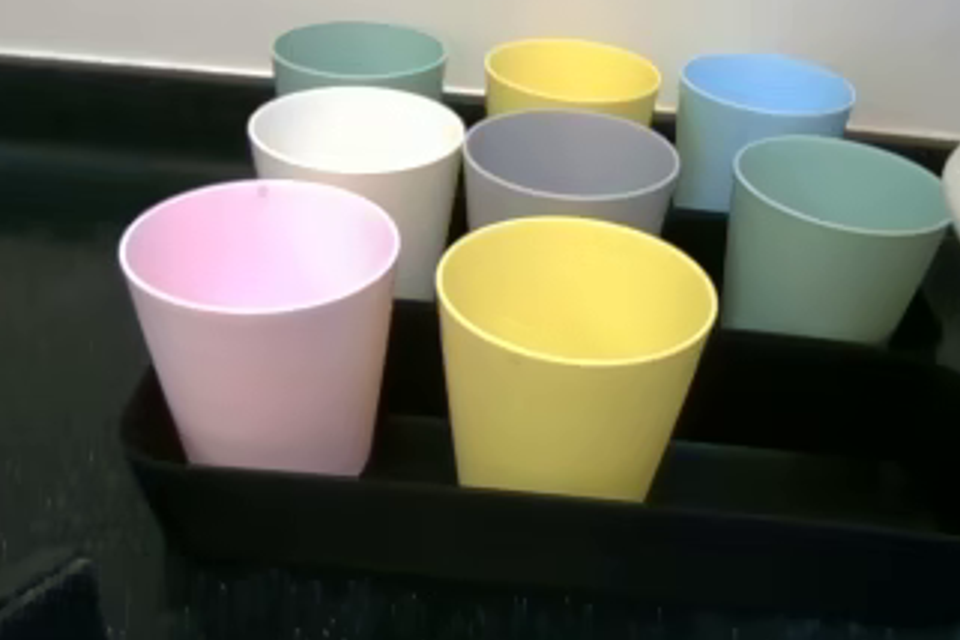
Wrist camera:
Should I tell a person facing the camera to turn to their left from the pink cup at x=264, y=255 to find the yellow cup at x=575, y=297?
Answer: yes
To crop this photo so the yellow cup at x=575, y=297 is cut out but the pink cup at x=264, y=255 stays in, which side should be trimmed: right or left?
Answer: right
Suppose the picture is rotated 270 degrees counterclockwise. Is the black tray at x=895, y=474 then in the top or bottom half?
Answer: bottom
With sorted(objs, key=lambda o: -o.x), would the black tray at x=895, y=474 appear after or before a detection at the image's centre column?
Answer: before
